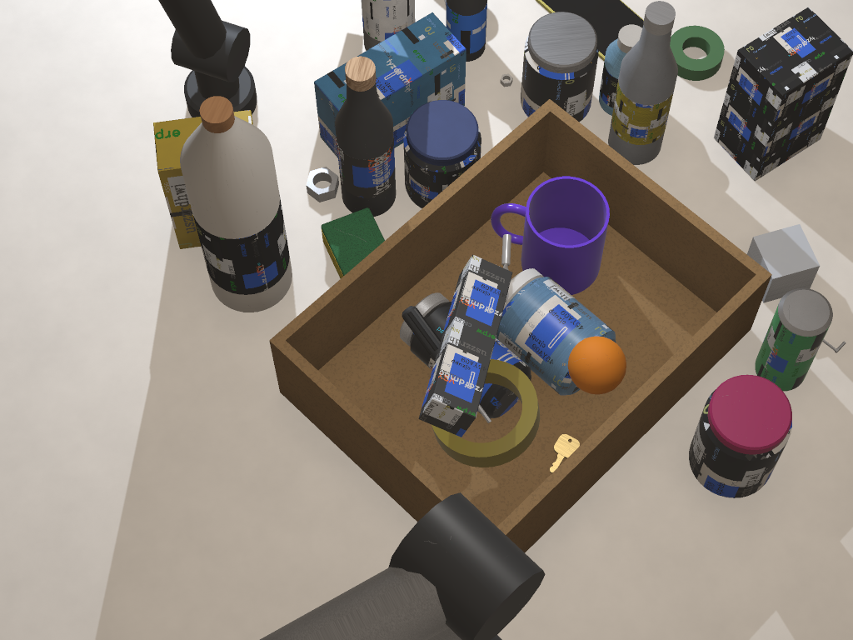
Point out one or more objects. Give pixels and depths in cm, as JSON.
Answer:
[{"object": "jar", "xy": [438, 148], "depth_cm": 166.0}, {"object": "bottle", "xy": [236, 208], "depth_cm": 151.0}]

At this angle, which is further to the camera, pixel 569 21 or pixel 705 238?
pixel 569 21

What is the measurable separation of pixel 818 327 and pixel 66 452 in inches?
29.95

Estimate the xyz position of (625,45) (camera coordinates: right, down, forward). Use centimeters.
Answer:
(21.3, -29.5, 171.0)

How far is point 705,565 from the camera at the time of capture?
1.564 meters

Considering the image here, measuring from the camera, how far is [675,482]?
1.604 m

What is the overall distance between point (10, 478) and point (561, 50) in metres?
0.728

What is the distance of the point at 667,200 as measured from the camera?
63.66 inches

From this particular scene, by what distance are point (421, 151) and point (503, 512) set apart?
0.383 meters

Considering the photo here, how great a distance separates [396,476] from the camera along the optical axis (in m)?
1.531

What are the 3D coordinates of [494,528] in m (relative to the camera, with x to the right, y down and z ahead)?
(0.050, 0.154, 1.178)

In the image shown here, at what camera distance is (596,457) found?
1.523 m

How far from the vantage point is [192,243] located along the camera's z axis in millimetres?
1725

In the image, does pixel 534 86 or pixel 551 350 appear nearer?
pixel 551 350

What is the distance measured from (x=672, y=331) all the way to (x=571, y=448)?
17.6 centimetres

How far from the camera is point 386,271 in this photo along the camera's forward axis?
1.621 metres

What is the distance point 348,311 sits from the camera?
1616 mm

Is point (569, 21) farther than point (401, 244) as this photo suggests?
Yes
